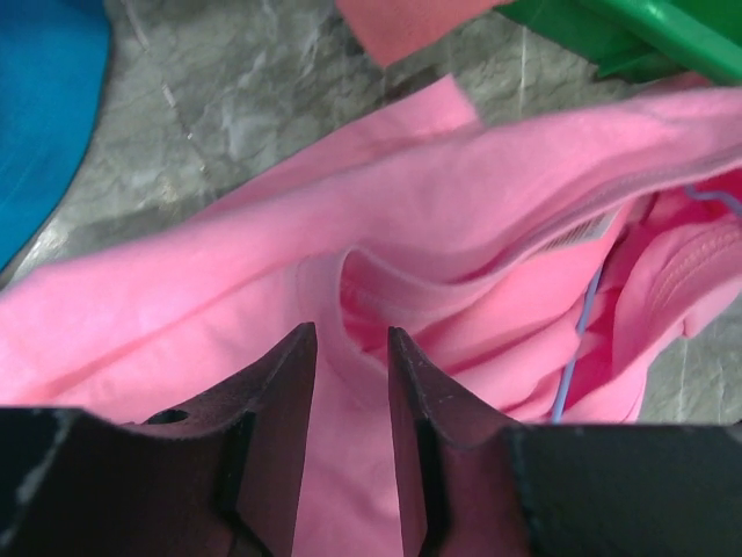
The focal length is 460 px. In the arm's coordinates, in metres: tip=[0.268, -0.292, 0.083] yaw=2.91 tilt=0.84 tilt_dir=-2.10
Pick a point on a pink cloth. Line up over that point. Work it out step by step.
Pink cloth: pixel (419, 221)
Going straight down, the gripper lands at: (340, 327)
Gap right in the picture ≈ 0.036 m
Gap up in the picture ≈ 0.039 m
Picture right, in the arm's axes = (cos(yaw), sin(yaw)) = (cos(2.91), sin(2.91)) = (-0.973, 0.230)
Picture up, in the arm's axes = (-sin(yaw), cos(yaw)) = (-0.230, -0.973)
Move = gap right * picture right + gap up * picture up = 0.036 * (-0.973, 0.230) + 0.039 * (-0.230, -0.973) = (-0.044, -0.030) m
Goal = tip + move = (0.268, -0.292) + (-0.044, -0.030) = (0.224, -0.322) m
Length of the move = sqrt((-0.044)^2 + (-0.030)^2) = 0.053 m
Lined up already (within 0.02 m)? 0.053 >= 0.02, so no
